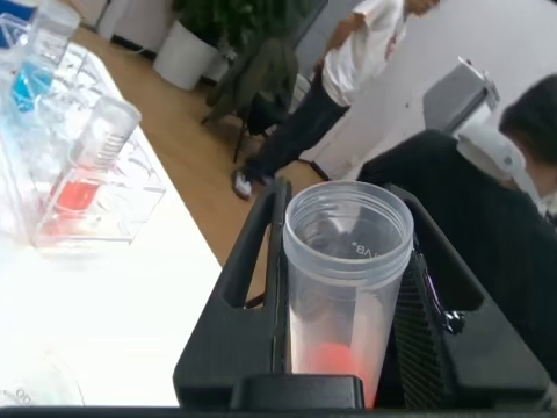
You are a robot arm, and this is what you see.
Input: Find which of the surface at 183,215 and the surface at 332,73 lies farther from the camera.
(A) the surface at 183,215 (B) the surface at 332,73
Output: (B) the surface at 332,73
Input: is the surface at 442,94 nearer to camera compared to the surface at 419,22
(A) No (B) Yes
Output: (B) Yes
Input: Determine whether the surface at 99,377 is located at a distance greater than 0.17 meters from the camera.
(A) Yes (B) No
Output: (A) Yes
Input: Which is closer to where the photo was taken from, the surface at 248,85 or the surface at 426,99?
(A) the surface at 426,99 (B) the surface at 248,85
Output: (A) the surface at 426,99
Input: How far does the surface at 419,22 sit from the surface at 183,215?
(A) 5.64 meters (B) 3.34 meters (C) 1.97 meters
Output: (B) 3.34 meters
